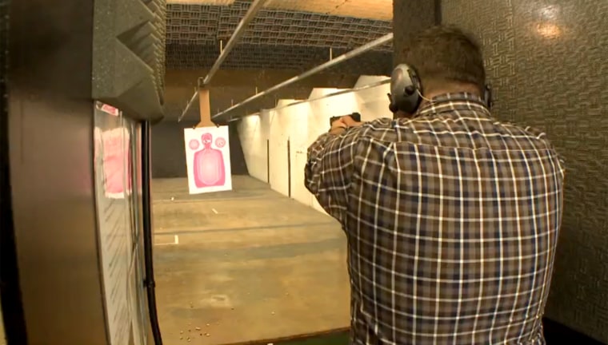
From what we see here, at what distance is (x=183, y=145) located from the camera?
49.6 feet

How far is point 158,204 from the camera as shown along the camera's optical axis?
889 cm

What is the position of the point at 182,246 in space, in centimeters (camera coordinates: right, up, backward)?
(-153, -93, -558)

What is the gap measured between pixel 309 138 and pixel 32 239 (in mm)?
7672

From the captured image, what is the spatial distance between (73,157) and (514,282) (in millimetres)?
769

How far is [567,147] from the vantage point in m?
1.07

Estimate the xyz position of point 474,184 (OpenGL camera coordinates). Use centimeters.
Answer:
(30, -2, -79)

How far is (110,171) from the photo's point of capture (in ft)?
2.21

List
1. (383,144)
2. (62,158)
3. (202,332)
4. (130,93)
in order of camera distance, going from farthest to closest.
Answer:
(202,332)
(383,144)
(130,93)
(62,158)

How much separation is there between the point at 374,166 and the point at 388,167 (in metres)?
0.03

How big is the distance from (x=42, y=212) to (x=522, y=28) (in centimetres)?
120

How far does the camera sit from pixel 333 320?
3332 millimetres

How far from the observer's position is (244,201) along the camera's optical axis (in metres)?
9.44

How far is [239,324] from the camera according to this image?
10.6 feet

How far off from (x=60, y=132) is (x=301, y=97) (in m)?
7.59

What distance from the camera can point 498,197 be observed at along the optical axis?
2.65 ft

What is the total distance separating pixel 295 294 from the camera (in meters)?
3.93

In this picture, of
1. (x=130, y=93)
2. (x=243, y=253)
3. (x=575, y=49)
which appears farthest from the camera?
(x=243, y=253)

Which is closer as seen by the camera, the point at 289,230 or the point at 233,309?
the point at 233,309

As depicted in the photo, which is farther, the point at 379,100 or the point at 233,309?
the point at 379,100

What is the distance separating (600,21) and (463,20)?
480 millimetres

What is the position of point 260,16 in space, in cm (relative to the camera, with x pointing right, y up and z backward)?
(-32, 114, -323)

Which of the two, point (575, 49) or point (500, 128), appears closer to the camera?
point (500, 128)
